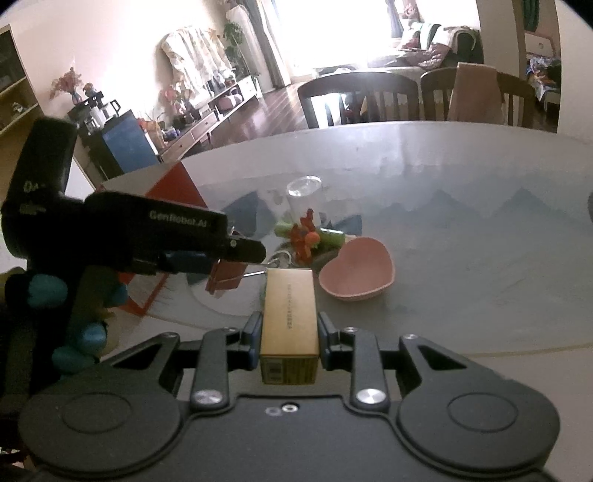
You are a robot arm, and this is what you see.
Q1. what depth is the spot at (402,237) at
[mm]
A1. Roughly 288 mm from the viewpoint.

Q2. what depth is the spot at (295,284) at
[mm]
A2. Roughly 141 mm from the viewpoint.

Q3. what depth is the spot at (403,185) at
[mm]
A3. Roughly 347 mm from the viewpoint.

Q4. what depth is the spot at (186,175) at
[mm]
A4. Roughly 382 mm from the viewpoint.

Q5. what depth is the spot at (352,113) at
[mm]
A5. Roughly 2262 mm from the viewpoint.

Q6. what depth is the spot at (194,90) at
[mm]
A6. Roughly 2905 mm from the viewpoint.

